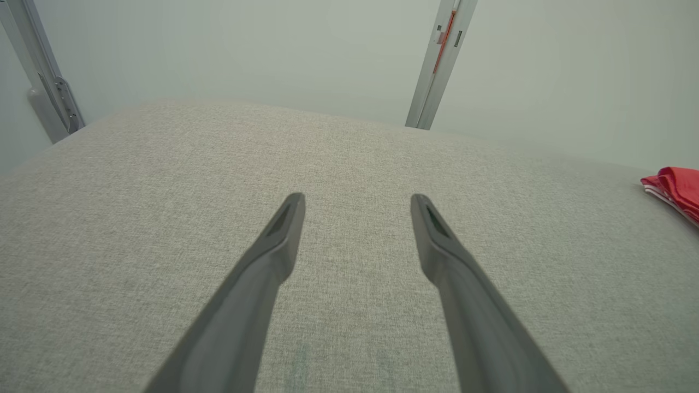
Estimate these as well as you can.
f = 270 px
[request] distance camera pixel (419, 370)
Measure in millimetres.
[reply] ~158 millimetres
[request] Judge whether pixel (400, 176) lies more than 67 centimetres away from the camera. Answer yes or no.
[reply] no
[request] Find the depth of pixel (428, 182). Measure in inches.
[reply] ~11.9 inches
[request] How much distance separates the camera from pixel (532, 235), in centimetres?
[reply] ~25.7 centimetres
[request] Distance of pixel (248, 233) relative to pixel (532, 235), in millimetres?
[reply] ~264 millimetres
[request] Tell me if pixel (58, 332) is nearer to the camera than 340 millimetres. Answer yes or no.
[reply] yes
